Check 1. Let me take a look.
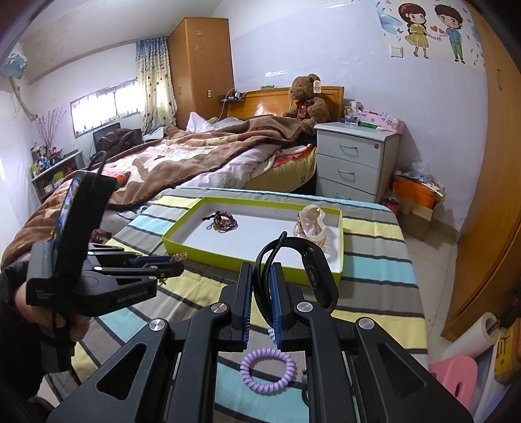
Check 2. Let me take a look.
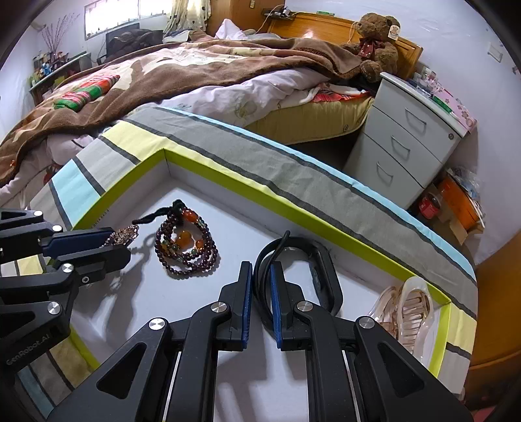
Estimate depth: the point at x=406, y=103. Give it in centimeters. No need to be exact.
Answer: 50 cm
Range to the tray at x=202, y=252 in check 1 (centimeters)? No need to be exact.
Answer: 28 cm
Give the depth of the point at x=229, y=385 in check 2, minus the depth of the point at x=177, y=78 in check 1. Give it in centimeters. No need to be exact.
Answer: -189 cm
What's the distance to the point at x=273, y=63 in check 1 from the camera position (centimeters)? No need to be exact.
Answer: 150 cm
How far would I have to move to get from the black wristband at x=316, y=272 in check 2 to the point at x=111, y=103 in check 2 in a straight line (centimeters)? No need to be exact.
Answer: 60 cm
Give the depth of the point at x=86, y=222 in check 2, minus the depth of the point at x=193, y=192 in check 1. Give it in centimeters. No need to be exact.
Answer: -42 cm
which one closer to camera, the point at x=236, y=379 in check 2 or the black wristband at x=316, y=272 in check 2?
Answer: the point at x=236, y=379 in check 2
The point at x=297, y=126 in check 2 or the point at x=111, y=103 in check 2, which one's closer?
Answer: the point at x=111, y=103 in check 2
